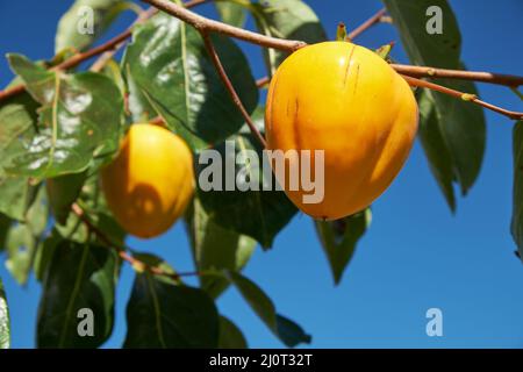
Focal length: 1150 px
| width across the yellow persimmon seen at x=342, y=121 (millimeters) | 63 |
| the brown branch seen at x=124, y=249 camera depth (millimeters) | 728 |
| the dark green leaf seen at x=246, y=202 camera range (millimeters) | 639 |
